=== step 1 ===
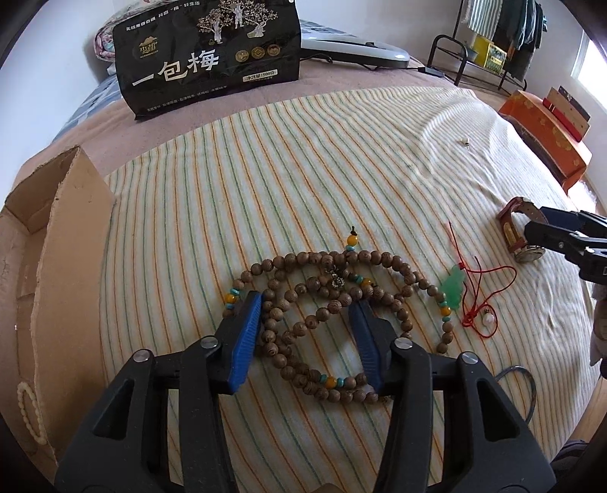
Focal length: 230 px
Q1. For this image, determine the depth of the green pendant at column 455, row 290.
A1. around 119 mm

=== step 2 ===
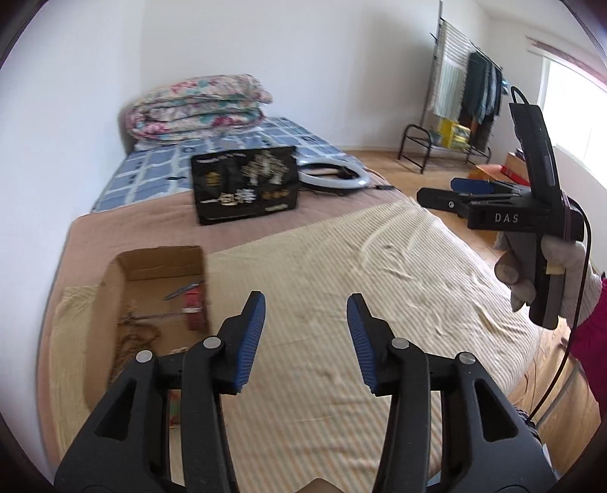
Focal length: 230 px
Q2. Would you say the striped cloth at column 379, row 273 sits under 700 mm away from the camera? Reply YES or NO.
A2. YES

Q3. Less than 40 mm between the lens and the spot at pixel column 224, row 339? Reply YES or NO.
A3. NO

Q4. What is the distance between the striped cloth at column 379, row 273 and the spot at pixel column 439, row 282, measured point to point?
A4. around 131 mm

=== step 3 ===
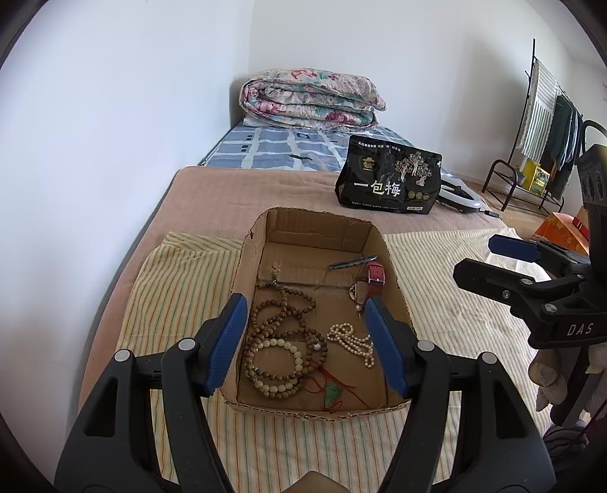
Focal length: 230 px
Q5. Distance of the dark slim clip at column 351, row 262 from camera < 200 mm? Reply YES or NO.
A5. NO

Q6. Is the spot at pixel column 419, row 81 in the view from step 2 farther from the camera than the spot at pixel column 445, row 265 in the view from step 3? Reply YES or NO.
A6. YES

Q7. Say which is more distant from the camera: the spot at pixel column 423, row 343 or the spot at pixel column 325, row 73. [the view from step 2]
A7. the spot at pixel column 325, row 73

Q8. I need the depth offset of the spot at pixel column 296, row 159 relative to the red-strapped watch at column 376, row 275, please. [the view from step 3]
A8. around 445 mm

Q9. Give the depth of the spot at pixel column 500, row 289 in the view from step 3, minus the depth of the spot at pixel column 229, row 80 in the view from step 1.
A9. -141 mm

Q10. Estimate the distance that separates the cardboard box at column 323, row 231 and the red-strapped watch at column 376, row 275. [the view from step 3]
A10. around 119 mm

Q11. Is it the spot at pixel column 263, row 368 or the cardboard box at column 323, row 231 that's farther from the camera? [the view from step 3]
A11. the cardboard box at column 323, row 231

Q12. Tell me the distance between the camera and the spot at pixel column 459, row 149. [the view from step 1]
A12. around 194 mm

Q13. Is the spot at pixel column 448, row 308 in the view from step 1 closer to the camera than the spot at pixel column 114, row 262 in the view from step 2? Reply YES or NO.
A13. YES

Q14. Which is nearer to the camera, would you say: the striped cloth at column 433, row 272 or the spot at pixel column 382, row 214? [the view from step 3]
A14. the striped cloth at column 433, row 272

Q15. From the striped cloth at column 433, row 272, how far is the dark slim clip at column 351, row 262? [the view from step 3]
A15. around 164 mm

